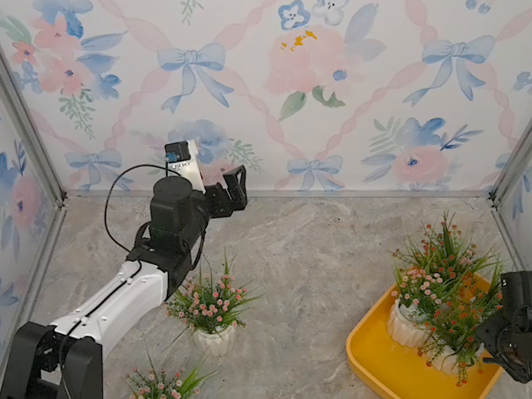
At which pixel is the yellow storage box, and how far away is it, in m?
(416, 386), 0.824 m
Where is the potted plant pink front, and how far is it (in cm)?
(153, 392), 74.6 cm
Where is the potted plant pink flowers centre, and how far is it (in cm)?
(209, 306), 84.1 cm
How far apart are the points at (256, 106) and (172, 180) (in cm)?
46.9
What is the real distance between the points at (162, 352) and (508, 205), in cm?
97.9
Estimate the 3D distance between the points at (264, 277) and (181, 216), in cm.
44.2
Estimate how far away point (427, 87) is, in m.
1.031
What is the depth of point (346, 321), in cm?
99.4
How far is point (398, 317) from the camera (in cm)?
91.2
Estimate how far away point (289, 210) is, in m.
1.197
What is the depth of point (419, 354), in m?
0.811
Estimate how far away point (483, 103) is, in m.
1.056
